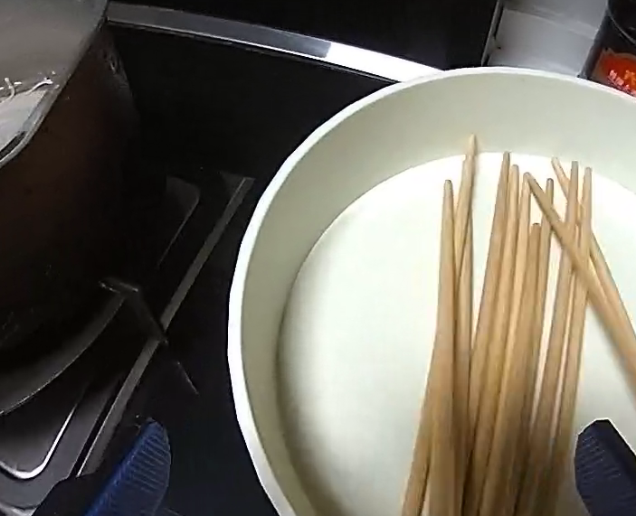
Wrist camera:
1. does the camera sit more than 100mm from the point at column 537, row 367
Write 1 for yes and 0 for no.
1
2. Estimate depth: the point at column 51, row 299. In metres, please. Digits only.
0.205
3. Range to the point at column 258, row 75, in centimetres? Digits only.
39.7
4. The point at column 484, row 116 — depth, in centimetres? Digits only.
29.0
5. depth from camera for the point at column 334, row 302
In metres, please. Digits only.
0.260
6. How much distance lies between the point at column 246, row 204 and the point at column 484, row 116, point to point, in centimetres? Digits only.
14.5
